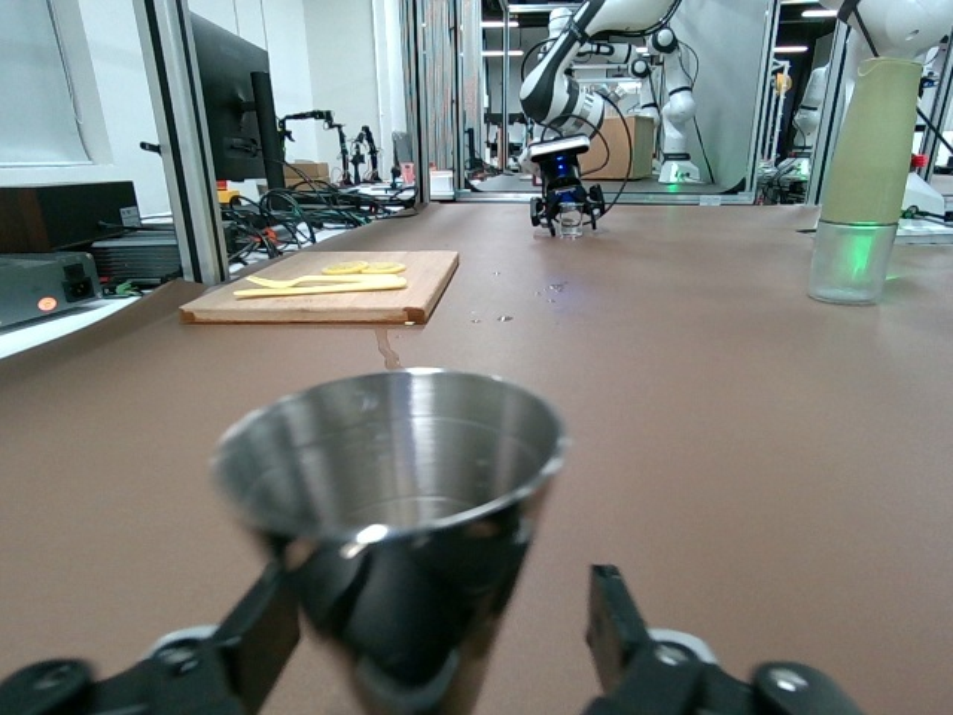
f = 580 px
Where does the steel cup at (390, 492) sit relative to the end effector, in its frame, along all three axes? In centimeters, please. 1.5 cm to the left, 2.6 cm up, 0.0 cm back
